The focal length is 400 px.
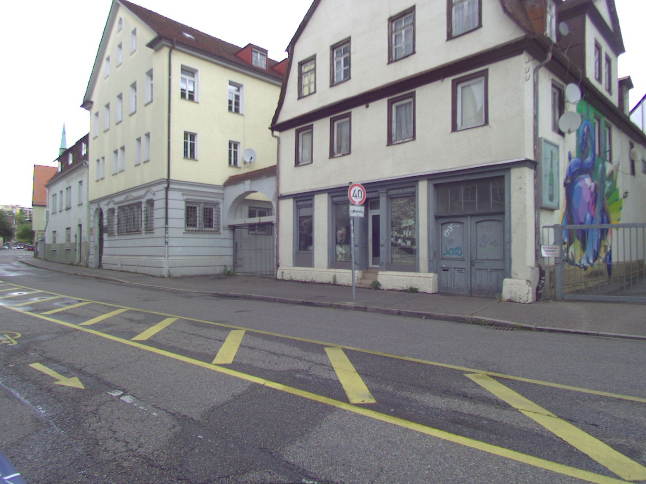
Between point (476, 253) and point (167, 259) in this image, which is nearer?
point (476, 253)

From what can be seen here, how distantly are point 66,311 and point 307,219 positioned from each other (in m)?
9.63

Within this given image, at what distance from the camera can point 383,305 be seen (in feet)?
33.9

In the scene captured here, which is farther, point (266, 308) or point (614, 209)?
point (614, 209)

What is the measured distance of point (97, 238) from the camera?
26124mm

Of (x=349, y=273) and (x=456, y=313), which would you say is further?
(x=349, y=273)

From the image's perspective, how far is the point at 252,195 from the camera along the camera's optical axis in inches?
862

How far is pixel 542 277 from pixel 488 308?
2344mm

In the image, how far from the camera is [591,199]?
48.1 feet

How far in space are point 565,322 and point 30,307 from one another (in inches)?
481

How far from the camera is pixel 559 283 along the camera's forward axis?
472 inches

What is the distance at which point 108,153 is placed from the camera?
23718mm

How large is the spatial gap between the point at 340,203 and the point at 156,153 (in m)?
9.73

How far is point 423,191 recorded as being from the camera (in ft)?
42.2

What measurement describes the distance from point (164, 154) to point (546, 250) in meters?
15.9

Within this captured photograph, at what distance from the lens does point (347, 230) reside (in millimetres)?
15181

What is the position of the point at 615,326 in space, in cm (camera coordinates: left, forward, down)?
(-556, 806, 157)

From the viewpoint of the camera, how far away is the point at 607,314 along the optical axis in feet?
29.8

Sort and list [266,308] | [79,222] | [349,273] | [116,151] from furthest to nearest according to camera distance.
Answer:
[79,222] > [116,151] > [349,273] > [266,308]

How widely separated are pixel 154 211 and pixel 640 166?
23.9 meters

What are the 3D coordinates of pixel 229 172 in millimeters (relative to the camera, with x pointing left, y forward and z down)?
(4943, 20933, -3577)

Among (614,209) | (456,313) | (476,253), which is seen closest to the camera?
(456,313)

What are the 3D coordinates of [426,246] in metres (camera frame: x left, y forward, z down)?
(-3.20, 12.78, 0.13)
